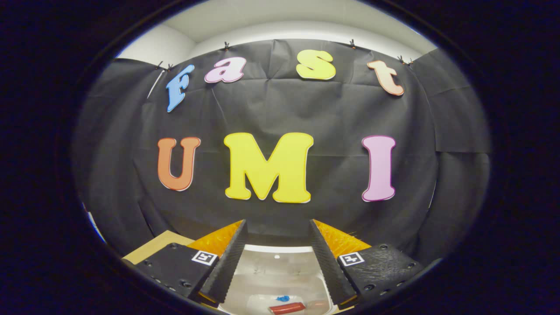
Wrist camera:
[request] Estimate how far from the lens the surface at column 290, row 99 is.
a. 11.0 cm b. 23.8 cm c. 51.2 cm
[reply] c. 51.2 cm
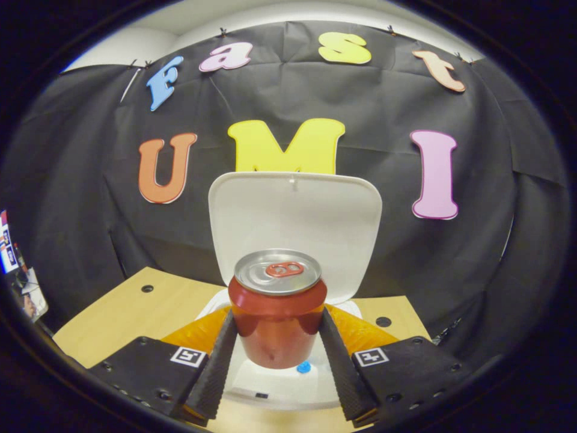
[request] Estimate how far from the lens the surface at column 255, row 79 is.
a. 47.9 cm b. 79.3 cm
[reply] a. 47.9 cm
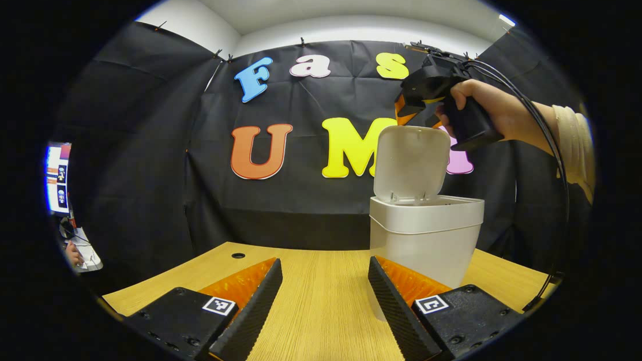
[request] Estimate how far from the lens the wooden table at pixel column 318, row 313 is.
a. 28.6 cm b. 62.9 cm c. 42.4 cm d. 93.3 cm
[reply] a. 28.6 cm
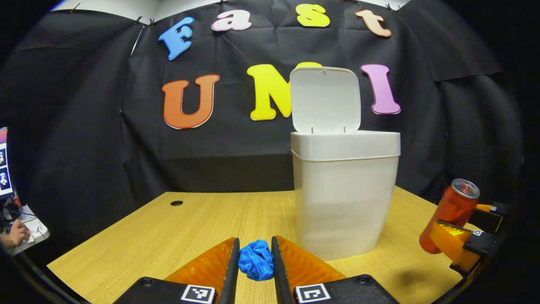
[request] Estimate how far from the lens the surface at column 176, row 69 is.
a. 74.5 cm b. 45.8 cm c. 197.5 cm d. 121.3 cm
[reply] a. 74.5 cm
